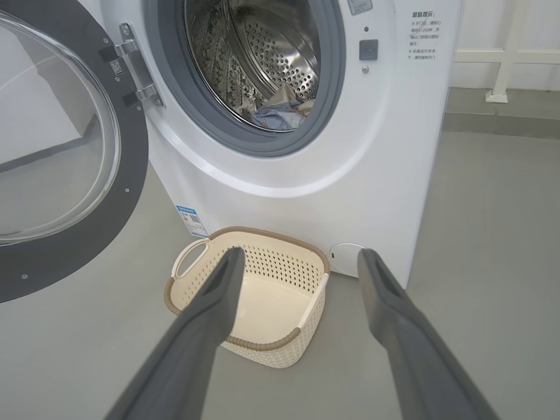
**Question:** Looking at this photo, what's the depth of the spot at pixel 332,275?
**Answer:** About 0.666 m

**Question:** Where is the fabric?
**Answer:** Inside the metal drum

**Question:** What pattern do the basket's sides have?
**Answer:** The basket's sides are covered in rows of small holes.

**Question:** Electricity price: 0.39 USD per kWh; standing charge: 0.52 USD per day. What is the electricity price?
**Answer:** 0.39 USD per kWh

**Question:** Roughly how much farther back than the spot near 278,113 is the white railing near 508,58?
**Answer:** About 0.360 m

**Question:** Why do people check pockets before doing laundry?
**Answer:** Items left in pockets, such as tissues or coins, can make a mess or cause damage in the wash.

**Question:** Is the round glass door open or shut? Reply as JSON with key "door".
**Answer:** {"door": "open"}

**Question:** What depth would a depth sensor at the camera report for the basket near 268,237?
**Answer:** About 0.621 m

